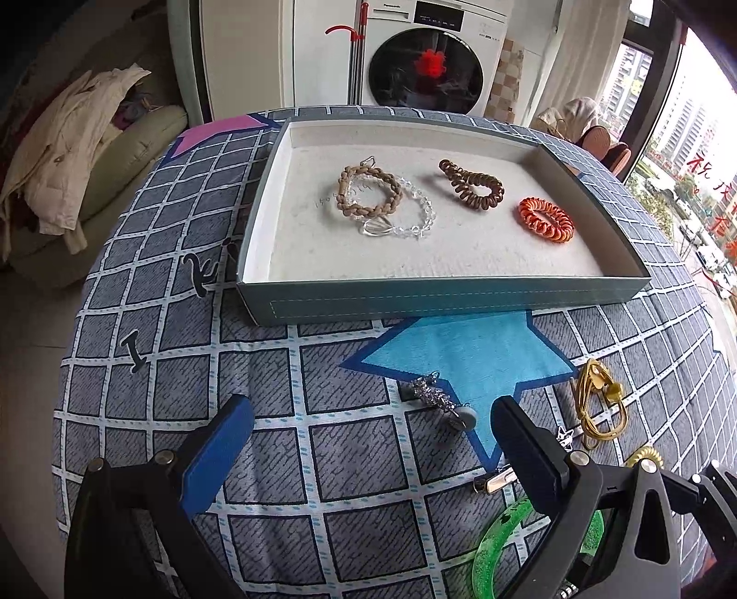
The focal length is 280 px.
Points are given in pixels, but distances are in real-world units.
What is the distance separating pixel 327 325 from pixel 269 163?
0.405ft

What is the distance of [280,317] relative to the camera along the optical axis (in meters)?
0.132

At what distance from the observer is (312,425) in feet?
0.382

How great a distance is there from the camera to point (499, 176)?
0.245 metres

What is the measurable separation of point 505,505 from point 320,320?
0.421ft

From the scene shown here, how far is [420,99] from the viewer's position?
0.951 metres

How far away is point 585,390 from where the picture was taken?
12.0 cm

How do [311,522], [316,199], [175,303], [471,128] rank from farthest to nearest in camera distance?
[471,128] > [316,199] > [175,303] > [311,522]

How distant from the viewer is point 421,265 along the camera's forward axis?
0.165 meters

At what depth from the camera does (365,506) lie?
99mm

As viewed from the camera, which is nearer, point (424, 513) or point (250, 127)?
point (424, 513)

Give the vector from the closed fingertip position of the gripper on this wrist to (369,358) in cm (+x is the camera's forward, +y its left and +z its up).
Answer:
(0.5, 0.1, 1.4)

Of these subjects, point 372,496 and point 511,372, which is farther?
point 511,372

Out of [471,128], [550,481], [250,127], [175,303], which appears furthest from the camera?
[250,127]

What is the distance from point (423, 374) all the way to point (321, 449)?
0.059 m

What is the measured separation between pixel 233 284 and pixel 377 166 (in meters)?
0.159

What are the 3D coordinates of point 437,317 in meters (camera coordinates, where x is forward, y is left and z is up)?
(0.151, -0.035, -0.001)

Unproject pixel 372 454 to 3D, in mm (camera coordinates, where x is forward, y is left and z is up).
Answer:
(111, 0, -59)

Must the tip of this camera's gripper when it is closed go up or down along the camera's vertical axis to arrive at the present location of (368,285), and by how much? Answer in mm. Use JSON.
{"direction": "up", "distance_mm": 47}

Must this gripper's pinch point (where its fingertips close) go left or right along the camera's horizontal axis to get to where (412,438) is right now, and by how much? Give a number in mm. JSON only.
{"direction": "right", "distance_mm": 19}

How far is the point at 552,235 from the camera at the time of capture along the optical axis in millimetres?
186

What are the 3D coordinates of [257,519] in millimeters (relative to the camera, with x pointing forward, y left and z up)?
(90, 48, -87)

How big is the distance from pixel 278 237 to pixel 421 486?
16.2 cm

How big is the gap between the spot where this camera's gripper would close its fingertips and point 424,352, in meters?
0.032

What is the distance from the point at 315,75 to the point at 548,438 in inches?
52.44

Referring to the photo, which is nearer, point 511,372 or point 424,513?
point 424,513

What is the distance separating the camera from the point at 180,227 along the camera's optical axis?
17.9cm
